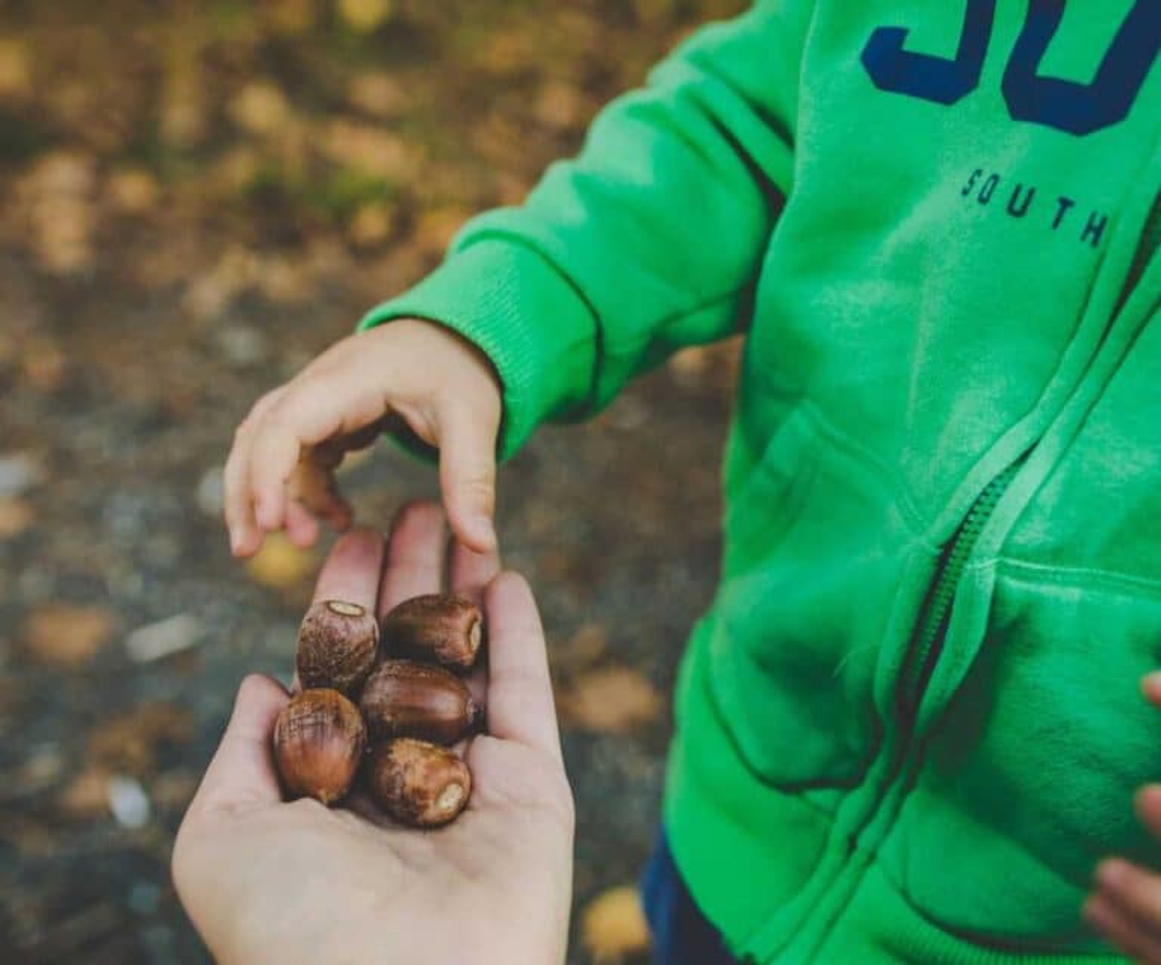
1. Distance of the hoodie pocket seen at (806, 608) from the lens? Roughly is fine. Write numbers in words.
six hundred twenty-seven millimetres
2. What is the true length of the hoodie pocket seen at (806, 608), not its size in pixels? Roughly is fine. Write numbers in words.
one hundred thirty-eight millimetres
